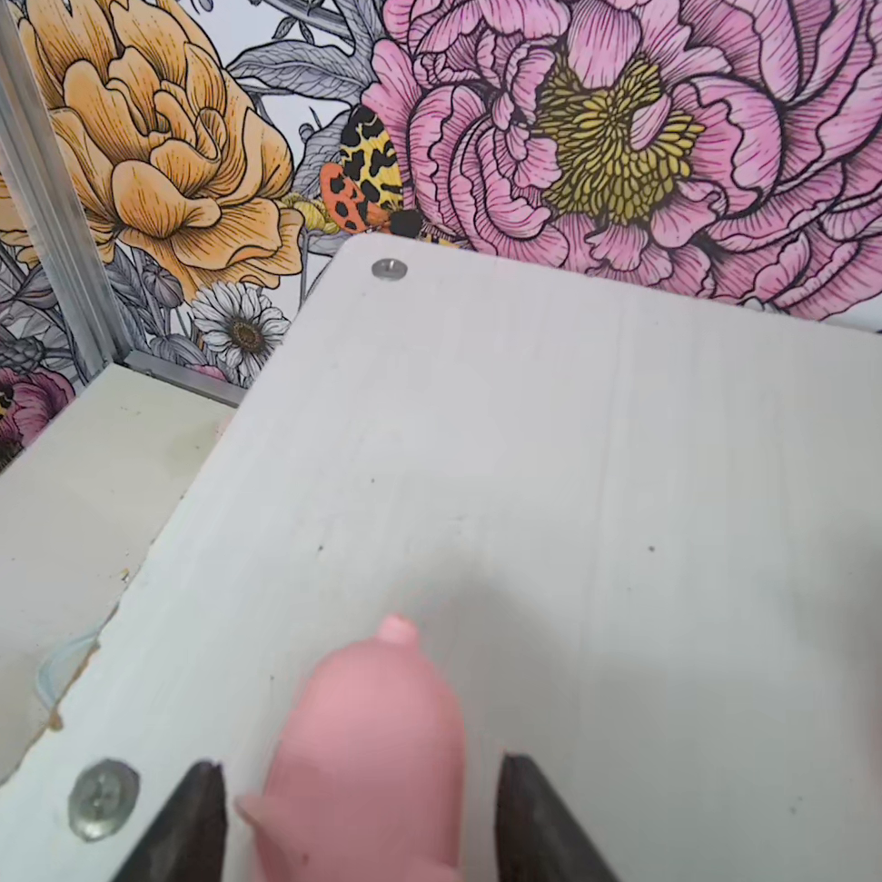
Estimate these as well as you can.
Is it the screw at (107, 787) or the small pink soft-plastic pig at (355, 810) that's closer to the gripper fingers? The small pink soft-plastic pig
